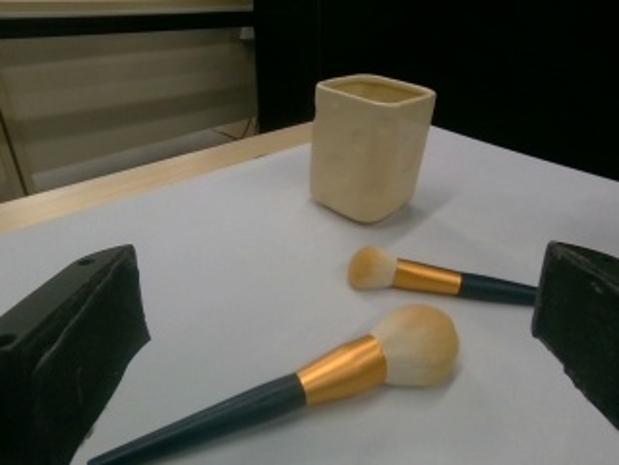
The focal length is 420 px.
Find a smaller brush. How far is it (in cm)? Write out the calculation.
Position in the image: (376, 270)
Edges: (349, 266), (510, 282)
Apparent size = √((510 - 349)² + (282 - 266)²) = 162 px
True size ≈ 11.3 cm
Depth = focal length · true size / apparent size = 420 · 11.3 / 162 = 29.3 cm
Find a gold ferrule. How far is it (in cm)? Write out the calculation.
Position in the image: (349, 371)
Edges: (304, 387), (383, 355)
Apparent size = √((383 - 304)² + (387 - 355)²) = 85 px
True size ≈ 4.4 cm
Depth = focal length · true size / apparent size = 420 · 4.4 / 85 = 21.7 cm
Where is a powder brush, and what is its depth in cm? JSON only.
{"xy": [403, 355], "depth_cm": 21.7}
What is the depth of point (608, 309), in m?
0.071
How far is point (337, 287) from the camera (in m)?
0.300
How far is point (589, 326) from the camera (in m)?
0.075
